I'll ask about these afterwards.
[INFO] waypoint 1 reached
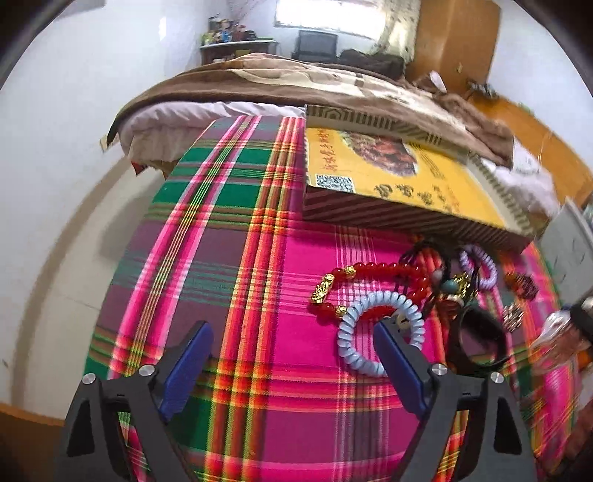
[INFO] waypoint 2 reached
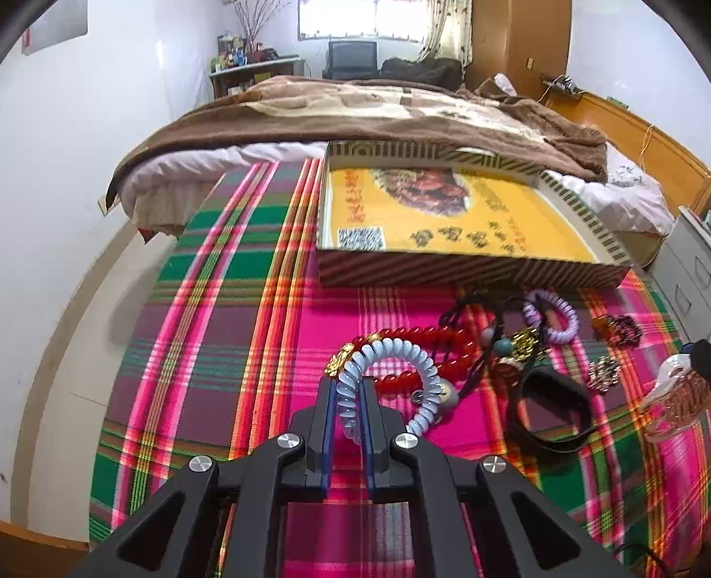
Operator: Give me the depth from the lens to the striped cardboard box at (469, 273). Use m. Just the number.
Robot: 0.200
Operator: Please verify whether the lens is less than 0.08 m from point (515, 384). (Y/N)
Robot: N
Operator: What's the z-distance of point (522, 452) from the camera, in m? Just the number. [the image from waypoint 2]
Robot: 0.123
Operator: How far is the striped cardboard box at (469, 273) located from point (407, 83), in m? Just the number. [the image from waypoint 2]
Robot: 1.912
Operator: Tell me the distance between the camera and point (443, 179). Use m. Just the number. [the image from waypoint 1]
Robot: 0.261
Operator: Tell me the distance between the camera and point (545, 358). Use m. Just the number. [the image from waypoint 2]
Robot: 0.167
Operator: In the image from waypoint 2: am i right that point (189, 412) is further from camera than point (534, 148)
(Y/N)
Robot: N
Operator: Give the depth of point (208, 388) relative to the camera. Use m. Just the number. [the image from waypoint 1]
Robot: 0.108
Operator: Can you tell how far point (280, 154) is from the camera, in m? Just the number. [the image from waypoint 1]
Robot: 0.254
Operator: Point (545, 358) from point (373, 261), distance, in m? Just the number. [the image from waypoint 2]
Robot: 0.142
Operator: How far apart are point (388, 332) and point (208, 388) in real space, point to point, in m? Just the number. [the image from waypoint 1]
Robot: 0.102
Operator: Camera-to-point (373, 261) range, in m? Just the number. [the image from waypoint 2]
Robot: 0.189
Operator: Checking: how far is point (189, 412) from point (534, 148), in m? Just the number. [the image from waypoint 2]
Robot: 1.105
